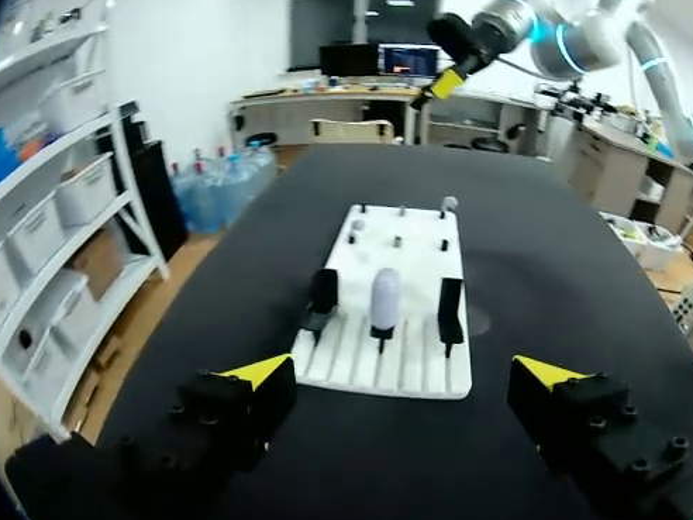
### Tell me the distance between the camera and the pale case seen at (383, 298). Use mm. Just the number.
245

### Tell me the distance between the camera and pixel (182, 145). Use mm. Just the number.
1921

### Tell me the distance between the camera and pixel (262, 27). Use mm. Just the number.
2321

